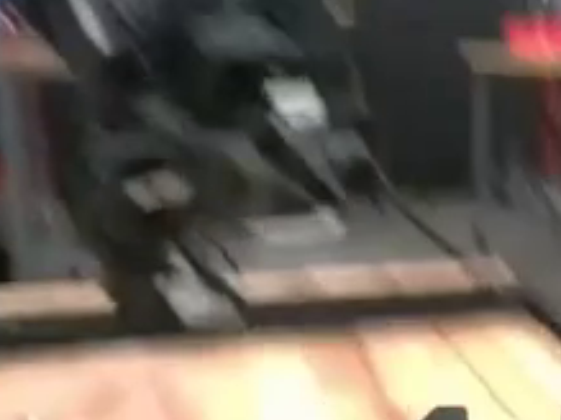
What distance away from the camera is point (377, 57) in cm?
446.5

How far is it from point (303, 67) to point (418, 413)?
25.3 cm

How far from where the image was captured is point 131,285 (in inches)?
29.32

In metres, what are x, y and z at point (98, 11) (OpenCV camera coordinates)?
(-0.135, -0.151, 0.696)

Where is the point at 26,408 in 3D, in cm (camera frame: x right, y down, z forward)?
(-17.8, 14.4, 62.1)

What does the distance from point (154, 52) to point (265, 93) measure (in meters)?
0.083

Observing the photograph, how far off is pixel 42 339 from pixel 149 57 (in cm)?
28.4

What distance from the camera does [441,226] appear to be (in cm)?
435.7

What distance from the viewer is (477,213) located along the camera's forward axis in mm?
4477

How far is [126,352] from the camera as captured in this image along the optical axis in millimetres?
725

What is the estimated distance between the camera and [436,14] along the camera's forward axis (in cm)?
437.7

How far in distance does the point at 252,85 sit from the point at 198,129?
44 millimetres

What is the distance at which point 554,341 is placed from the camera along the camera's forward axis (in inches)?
27.96

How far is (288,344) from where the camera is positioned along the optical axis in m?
0.732

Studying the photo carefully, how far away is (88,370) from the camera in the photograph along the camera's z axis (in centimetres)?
68.9

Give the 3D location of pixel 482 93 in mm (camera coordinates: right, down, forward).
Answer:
(1094, -625, 4410)

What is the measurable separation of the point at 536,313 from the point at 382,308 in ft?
0.490
